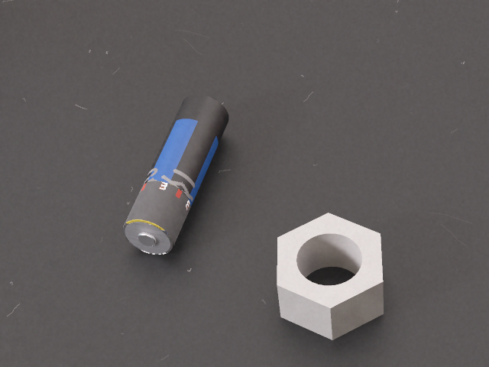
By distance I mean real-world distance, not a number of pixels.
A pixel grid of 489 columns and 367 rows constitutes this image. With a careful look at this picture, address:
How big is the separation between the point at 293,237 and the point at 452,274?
0.063 meters

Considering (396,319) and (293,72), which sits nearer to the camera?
(396,319)

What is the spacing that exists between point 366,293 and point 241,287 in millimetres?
54

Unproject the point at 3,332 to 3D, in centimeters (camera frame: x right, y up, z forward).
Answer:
(-9.2, -5.7, 50.2)

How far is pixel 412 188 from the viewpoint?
531mm

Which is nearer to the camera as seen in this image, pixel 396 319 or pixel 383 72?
pixel 396 319

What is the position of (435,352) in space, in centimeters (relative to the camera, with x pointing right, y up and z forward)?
(6.9, -6.1, 47.9)

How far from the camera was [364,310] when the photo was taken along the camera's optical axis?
0.483 metres

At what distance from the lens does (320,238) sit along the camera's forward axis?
49.5cm

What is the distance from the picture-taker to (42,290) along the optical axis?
20.23 inches

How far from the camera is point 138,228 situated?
51.0 centimetres

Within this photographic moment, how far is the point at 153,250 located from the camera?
51.8 cm

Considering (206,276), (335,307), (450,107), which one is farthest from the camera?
(450,107)

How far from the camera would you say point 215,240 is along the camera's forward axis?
522mm

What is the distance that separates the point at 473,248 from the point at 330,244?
0.186 feet

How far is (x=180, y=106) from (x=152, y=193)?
52 millimetres

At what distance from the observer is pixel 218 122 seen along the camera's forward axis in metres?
0.544
